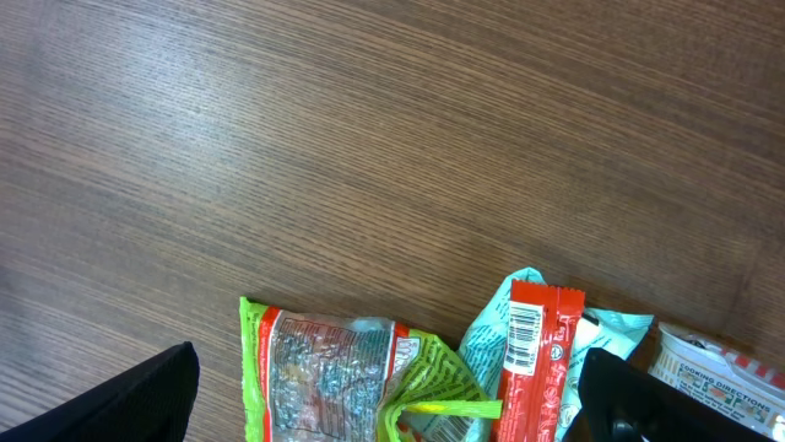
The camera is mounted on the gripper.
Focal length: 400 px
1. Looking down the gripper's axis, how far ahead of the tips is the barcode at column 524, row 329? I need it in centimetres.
7.7 cm
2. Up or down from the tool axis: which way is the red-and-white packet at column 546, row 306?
down
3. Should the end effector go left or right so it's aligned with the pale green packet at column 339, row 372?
left
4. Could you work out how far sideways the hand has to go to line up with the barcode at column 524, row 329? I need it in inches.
right by 2.5 in
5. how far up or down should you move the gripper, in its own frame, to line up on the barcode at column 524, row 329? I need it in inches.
down by 2.1 in
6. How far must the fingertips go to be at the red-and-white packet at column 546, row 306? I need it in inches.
4.7 in
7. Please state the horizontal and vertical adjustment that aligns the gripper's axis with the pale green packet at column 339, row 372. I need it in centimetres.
left by 2.6 cm; down by 8.5 cm
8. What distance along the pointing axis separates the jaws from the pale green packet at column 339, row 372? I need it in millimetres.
81 mm
